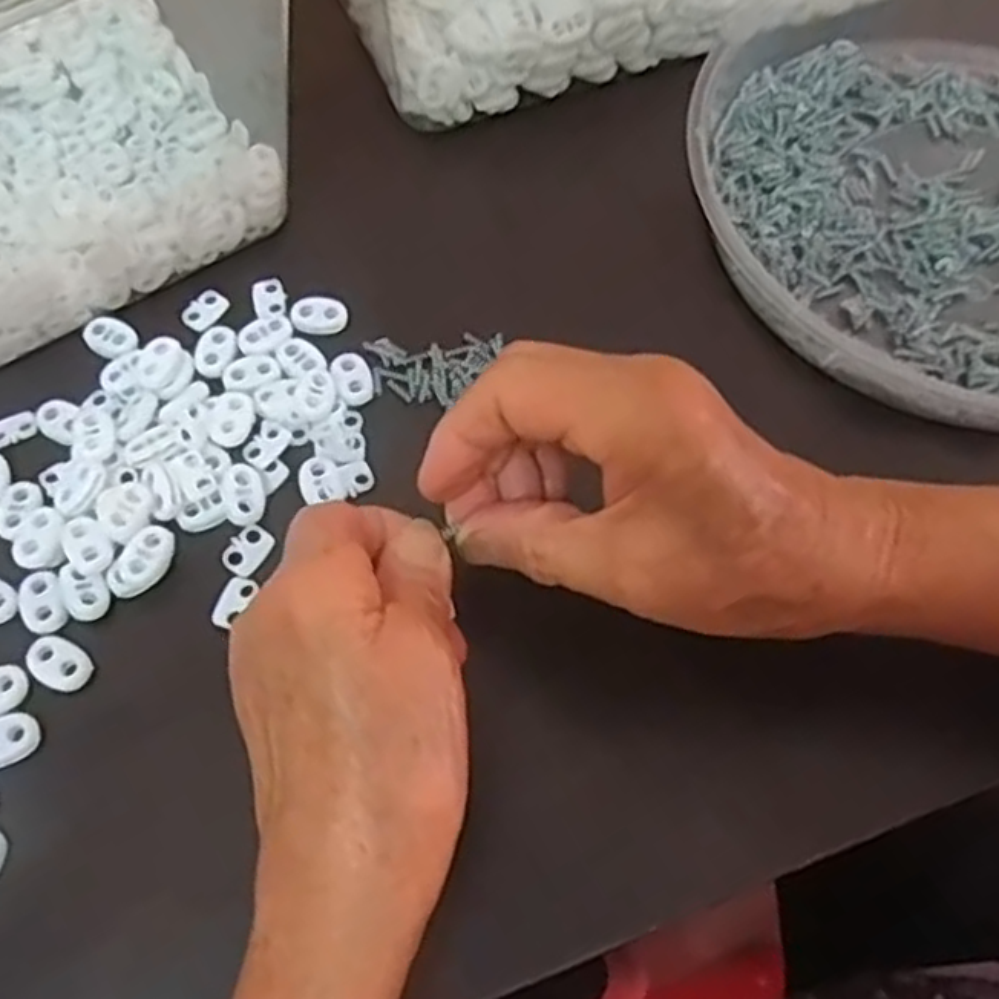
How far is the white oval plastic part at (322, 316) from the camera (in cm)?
37.8
